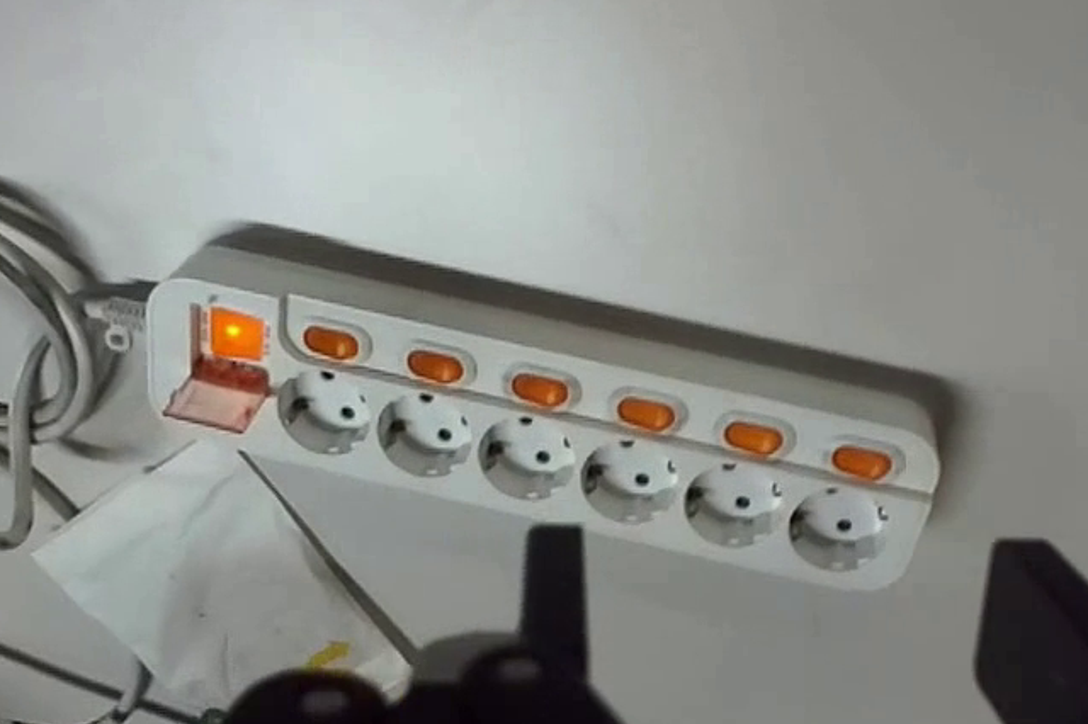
Q1. Which side, right or left, should the arm veer to deliberately nudge the orange switch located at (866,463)?
1. left
2. right
A1. 2. right

Q2. Turning the picture a quarter turn counterclockwise, is the white power strip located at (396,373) then above or below the orange switch?
1. above
2. below
A2. 2. below

